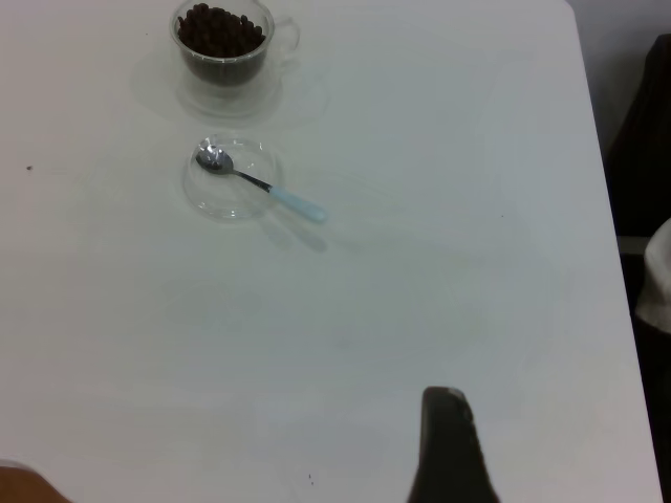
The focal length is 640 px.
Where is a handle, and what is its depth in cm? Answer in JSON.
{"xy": [316, 214], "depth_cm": 54.8}
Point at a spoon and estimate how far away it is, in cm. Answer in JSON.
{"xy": [213, 159], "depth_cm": 56.0}
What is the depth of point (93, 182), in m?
0.544
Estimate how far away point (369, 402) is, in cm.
47.3
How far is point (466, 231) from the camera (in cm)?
55.8
